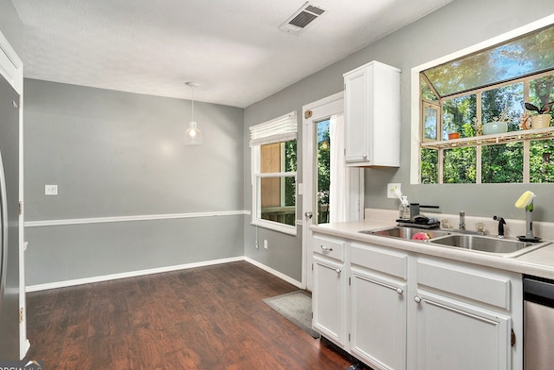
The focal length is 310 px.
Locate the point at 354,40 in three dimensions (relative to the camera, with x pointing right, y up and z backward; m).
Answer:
(0.68, 1.27, -2.63)

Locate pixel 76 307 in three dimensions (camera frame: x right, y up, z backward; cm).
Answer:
(-204, -124, -320)

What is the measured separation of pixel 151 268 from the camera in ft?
14.2

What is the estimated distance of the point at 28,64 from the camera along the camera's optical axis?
10.6ft

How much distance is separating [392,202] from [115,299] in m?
3.05

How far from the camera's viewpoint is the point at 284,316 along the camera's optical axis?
9.45 feet

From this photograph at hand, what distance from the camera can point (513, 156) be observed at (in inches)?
88.7

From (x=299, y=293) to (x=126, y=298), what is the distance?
6.23 ft

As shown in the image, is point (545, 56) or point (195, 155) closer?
point (545, 56)

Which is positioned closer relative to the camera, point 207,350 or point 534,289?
point 534,289

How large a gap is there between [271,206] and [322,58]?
2206 millimetres

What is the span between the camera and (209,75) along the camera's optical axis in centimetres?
353

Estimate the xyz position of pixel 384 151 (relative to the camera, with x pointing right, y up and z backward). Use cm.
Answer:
(83, 26, -232)

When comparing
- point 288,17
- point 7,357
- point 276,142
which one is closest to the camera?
point 7,357

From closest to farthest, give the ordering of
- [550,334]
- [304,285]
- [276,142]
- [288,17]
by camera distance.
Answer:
[550,334]
[288,17]
[304,285]
[276,142]

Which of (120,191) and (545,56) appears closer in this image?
(545,56)

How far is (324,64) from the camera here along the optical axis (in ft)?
10.5

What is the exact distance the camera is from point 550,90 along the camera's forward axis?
1.84 metres

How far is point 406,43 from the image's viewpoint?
93.2 inches

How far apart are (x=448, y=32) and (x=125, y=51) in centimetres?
277

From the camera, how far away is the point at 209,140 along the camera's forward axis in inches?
187

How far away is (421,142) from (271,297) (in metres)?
2.20

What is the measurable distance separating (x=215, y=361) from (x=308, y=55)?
8.99ft
